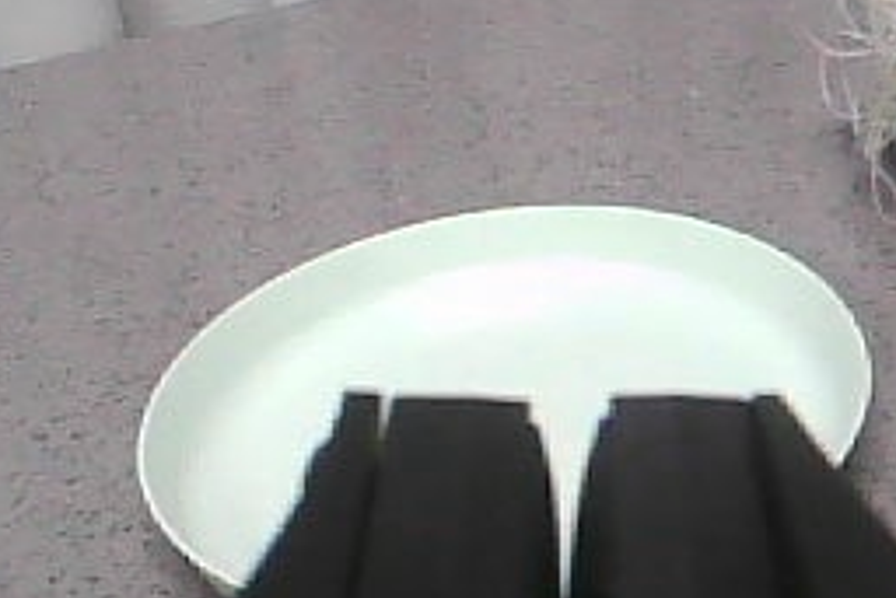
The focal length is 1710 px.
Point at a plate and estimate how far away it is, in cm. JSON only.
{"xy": [551, 305], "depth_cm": 49.8}
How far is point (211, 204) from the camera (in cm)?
59.6
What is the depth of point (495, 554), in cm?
9.5
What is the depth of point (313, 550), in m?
0.093
